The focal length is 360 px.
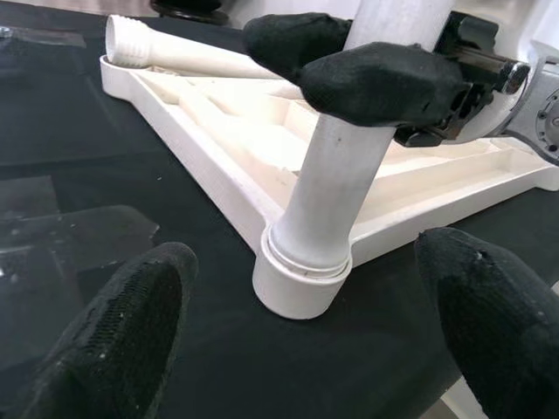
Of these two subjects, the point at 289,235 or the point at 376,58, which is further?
the point at 289,235

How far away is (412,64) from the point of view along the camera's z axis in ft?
0.389

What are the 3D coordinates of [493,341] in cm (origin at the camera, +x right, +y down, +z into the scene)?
(4.2, 2.6, 6.7)

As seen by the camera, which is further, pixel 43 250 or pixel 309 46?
pixel 43 250

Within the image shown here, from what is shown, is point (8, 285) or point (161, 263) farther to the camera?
point (8, 285)

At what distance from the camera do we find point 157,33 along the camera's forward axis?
399mm

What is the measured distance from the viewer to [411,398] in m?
0.183

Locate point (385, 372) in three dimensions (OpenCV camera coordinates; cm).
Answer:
(5.8, 8.9, 19.0)

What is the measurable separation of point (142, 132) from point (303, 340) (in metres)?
0.256

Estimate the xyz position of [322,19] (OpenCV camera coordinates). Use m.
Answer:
(0.019, -0.083, 0.150)

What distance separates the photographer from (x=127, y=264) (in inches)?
3.09

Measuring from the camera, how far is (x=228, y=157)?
0.269 metres

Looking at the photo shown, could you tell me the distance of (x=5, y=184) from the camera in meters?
0.238

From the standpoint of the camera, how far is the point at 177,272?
0.085 meters

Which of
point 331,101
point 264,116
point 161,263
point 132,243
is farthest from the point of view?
point 264,116

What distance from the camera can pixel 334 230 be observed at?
0.181 metres

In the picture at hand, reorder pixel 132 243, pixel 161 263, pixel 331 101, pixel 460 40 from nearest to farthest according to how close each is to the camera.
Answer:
pixel 161 263, pixel 331 101, pixel 460 40, pixel 132 243

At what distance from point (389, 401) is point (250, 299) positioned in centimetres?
9.1

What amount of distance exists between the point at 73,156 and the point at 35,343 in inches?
6.73

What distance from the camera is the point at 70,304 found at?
177mm

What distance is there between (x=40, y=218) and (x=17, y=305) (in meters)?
0.069

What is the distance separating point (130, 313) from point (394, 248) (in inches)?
9.24

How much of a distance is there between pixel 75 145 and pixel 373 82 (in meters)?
0.275
